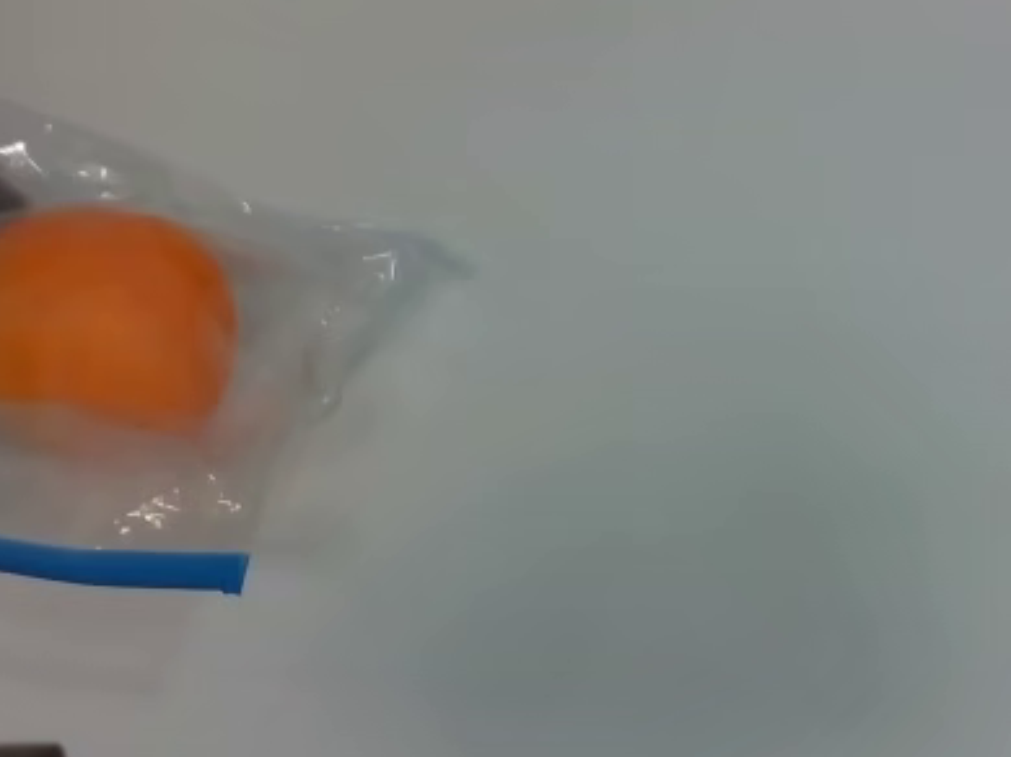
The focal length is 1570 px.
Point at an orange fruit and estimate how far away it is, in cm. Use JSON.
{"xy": [89, 309], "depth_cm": 45.3}
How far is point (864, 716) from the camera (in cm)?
43.8
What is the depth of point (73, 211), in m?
0.473
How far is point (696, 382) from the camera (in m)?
0.519
